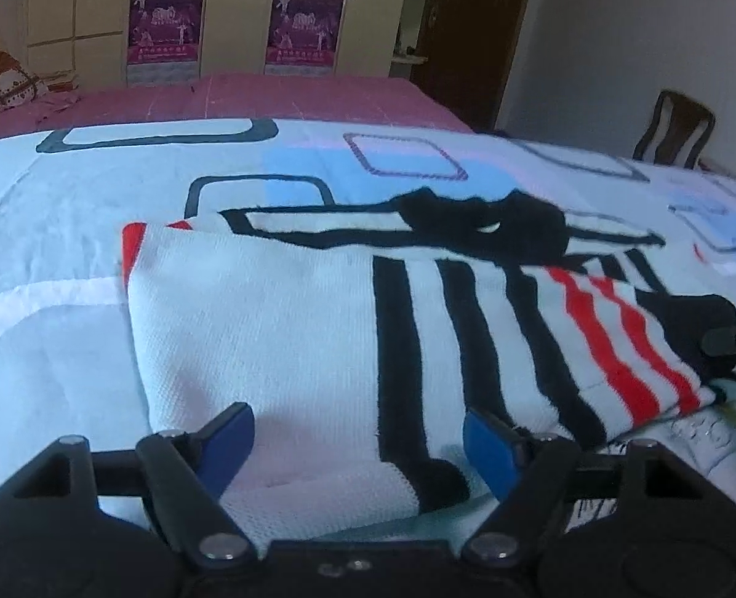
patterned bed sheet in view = yes
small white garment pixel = [273, 320]
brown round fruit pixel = not visible
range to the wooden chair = 198 cm
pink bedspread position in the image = [279, 101]
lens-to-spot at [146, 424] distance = 15 cm
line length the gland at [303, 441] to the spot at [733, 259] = gland not visible
